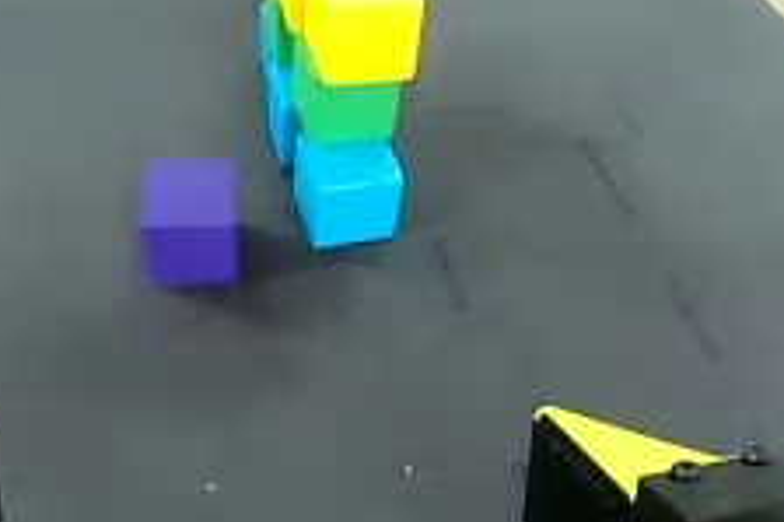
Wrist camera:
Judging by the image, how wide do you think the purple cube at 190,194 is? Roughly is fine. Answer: 3 cm
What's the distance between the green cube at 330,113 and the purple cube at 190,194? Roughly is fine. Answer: 5 cm
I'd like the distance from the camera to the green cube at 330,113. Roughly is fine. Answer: 24 cm
